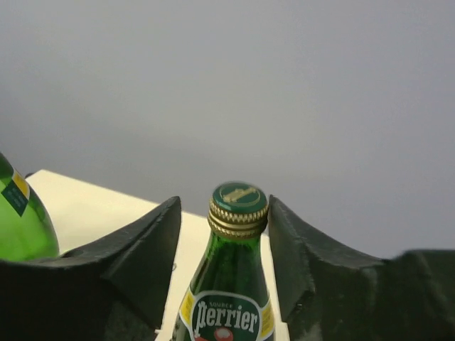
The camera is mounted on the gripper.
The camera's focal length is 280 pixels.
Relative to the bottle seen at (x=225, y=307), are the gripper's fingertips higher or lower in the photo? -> Higher
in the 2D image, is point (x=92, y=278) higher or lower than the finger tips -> Lower
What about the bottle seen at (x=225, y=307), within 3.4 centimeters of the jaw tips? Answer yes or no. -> No
